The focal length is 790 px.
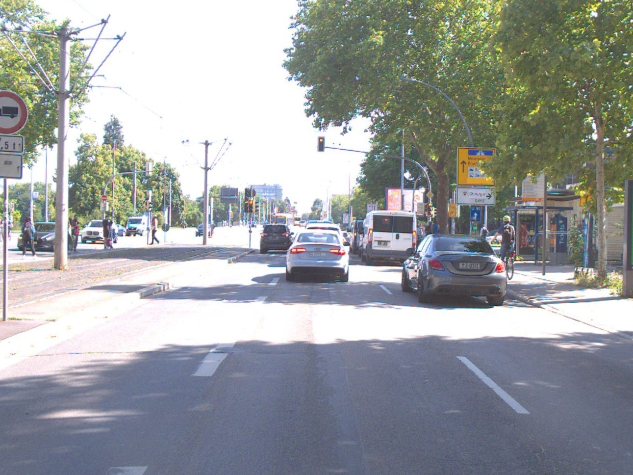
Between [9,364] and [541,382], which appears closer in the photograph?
[541,382]

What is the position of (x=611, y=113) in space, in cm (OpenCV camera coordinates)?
(739, -296, 1954)

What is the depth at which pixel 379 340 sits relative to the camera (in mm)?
10889

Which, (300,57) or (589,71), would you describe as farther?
(300,57)

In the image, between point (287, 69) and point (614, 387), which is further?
point (287, 69)

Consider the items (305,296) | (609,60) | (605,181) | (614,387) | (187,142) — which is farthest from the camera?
(187,142)

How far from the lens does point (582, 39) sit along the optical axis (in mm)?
18709

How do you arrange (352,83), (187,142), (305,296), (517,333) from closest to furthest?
(517,333) < (305,296) < (352,83) < (187,142)

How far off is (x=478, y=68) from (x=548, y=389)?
32.3m

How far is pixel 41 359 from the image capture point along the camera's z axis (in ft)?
30.7

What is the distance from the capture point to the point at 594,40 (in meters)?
18.4

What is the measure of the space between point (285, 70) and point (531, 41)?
83.0ft

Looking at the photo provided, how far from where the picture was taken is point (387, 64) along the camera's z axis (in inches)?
1468

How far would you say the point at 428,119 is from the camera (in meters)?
38.4

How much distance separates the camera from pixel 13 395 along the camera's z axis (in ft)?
24.1

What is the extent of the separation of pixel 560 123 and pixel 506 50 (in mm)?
3581

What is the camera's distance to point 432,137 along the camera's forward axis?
128ft

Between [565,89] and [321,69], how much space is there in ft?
66.3

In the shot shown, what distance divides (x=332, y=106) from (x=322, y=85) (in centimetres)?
139

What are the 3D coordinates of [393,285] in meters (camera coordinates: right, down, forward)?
(2.10, 1.24, 21.58)

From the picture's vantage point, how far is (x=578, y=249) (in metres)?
34.0

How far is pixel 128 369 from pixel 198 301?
7734 millimetres

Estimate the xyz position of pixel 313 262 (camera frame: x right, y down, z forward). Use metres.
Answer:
(-0.09, 0.65, 21.69)
